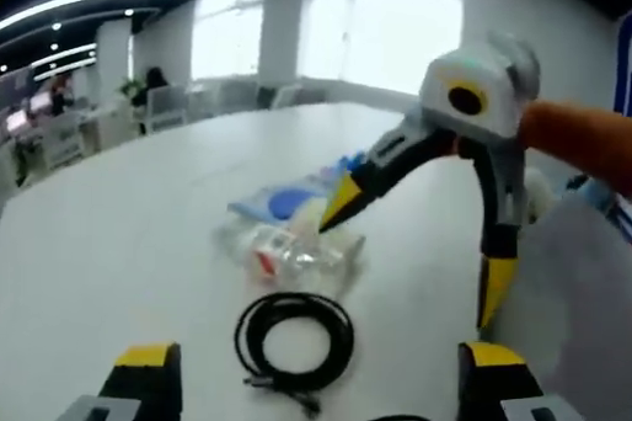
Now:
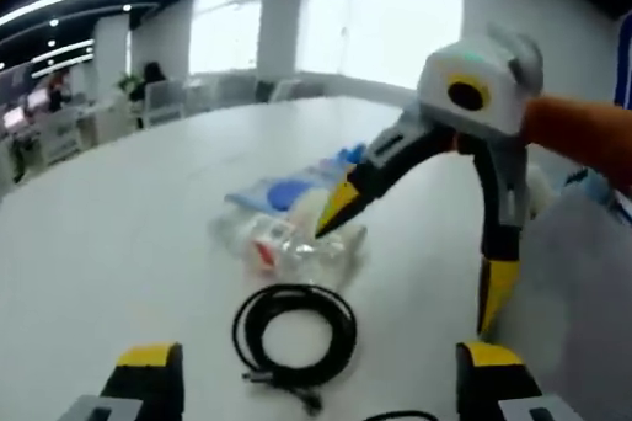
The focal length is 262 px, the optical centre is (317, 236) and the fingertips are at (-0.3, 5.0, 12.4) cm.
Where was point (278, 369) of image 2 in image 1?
[278, 374]
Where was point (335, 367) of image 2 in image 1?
[333, 372]
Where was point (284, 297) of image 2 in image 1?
[285, 305]
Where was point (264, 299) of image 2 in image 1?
[265, 307]
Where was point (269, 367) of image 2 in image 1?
[270, 372]
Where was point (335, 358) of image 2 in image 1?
[333, 364]
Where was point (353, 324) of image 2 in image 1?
[351, 331]
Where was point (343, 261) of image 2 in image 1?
[342, 269]
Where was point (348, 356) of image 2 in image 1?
[346, 361]
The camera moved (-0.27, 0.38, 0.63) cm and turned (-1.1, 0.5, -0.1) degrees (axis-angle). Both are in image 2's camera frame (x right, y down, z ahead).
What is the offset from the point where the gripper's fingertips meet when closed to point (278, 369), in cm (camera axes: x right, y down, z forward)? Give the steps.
Match in image 1: (278, 374)
Lens distortion: too large to triangulate
Estimated depth ≈ 18.8 cm
Right of the camera ≈ -3.2 cm
Down from the camera ≈ 10.6 cm
From the fingertips = (right, down, depth) − fingertips = (-3.2, 10.6, 18.8) − (-0.3, 5.0, 12.4) = (-2.9, 5.6, 6.4) cm
Is that point where the fingertips would close? no
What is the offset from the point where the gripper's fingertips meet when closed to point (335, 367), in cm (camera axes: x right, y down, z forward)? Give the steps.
Match in image 1: (333, 372)
Lens distortion: too large to triangulate
Estimated depth ≈ 19.5 cm
Right of the camera ≈ 1.4 cm
Down from the camera ≈ 10.7 cm
From the fingertips = (right, down, depth) − fingertips = (1.4, 10.7, 19.5) − (-0.3, 5.0, 12.4) = (1.7, 5.7, 7.1) cm
Is that point where the fingertips would close? no
